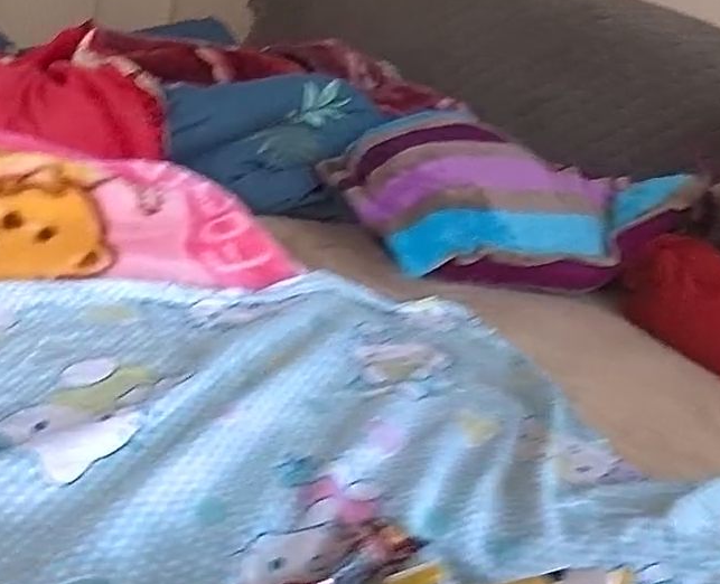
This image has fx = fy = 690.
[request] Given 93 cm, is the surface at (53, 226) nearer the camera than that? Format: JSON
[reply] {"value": true}
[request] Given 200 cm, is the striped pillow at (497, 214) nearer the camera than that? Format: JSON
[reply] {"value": true}
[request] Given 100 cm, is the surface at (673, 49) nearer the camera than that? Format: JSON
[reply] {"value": false}
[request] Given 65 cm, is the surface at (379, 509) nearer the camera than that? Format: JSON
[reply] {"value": true}
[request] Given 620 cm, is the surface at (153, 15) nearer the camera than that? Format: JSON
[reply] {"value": true}
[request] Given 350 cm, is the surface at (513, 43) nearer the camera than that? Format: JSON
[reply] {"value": true}
